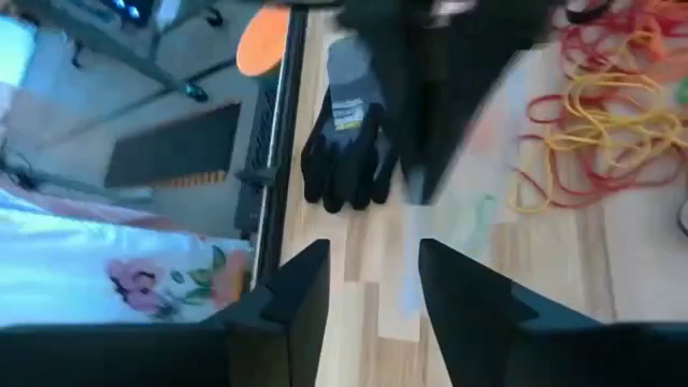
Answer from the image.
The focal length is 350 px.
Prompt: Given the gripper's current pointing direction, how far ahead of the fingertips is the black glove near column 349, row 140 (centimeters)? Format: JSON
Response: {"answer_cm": 30.3}

